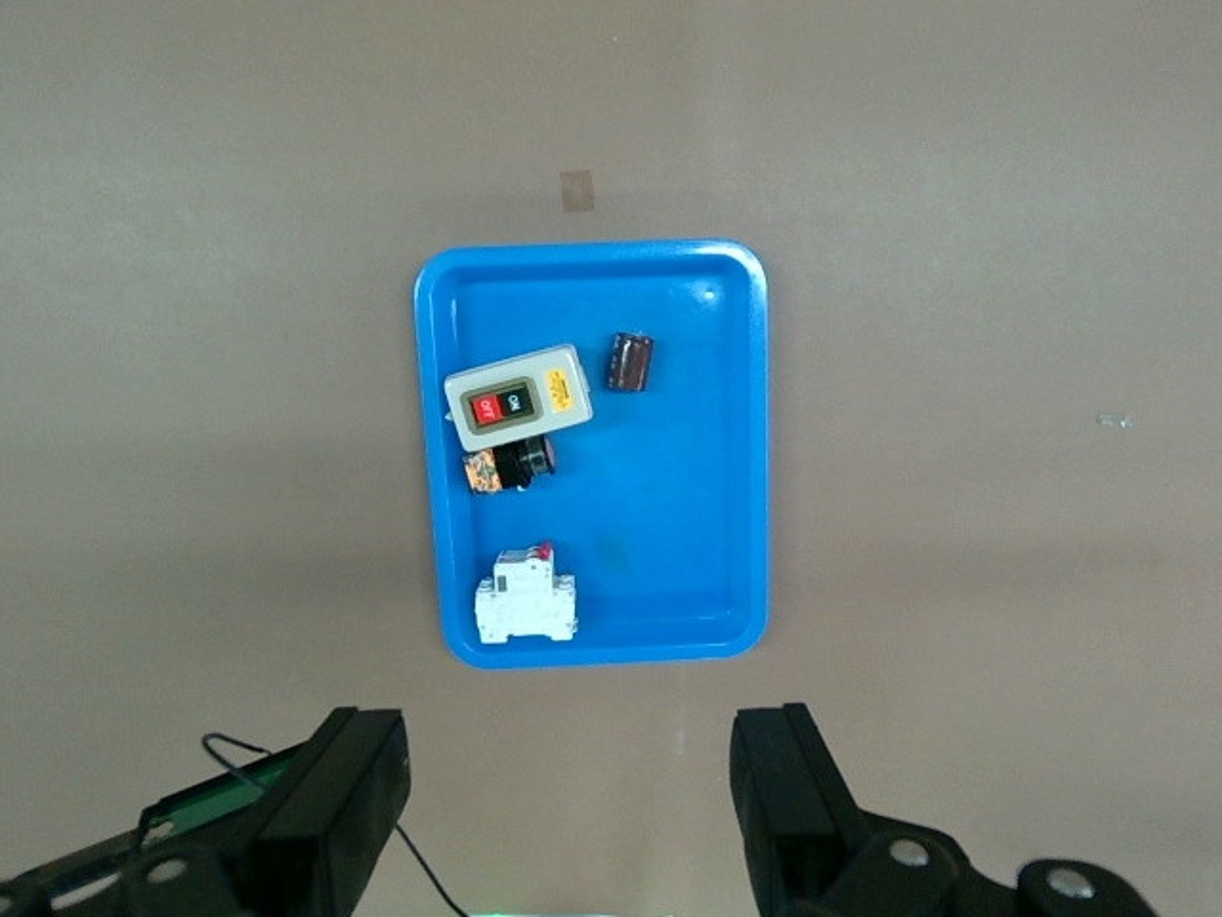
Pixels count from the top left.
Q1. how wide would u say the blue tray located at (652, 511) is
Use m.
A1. 0.264 m.

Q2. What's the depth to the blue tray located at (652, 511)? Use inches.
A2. 24.2 in.

